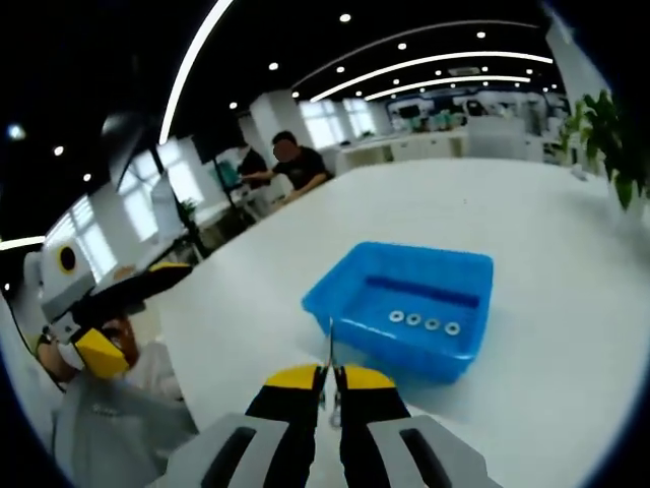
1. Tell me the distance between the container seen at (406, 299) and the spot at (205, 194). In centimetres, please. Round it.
408cm.
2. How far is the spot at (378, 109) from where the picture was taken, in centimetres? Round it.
511cm.
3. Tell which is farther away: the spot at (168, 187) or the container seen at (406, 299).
The spot at (168, 187).
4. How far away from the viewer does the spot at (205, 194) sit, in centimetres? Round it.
336cm.
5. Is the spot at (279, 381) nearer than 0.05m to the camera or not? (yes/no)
No.
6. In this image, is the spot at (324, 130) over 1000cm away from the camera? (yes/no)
No.
